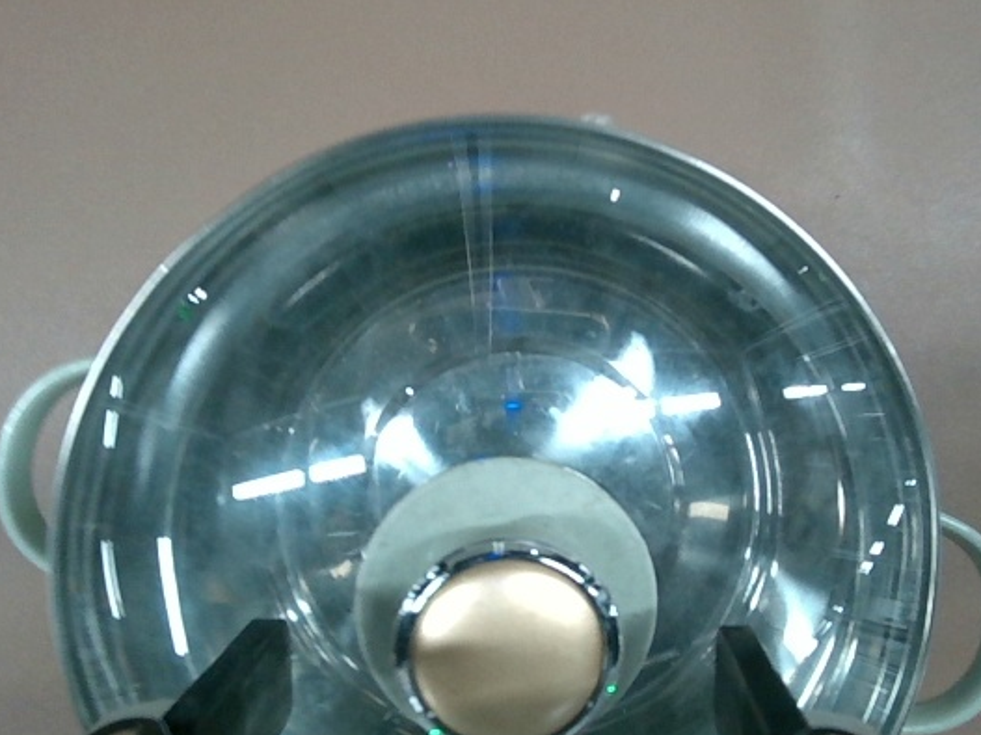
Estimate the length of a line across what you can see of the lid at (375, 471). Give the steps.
Real span ≈ 22.5 cm
Opposite edges: (62, 469), (930, 476)
Span in the image = √((930 − 62)² + (476 − 469)²) = 868 px
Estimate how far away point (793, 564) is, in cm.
20.1
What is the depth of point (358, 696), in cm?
21.2
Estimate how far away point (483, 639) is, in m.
0.132
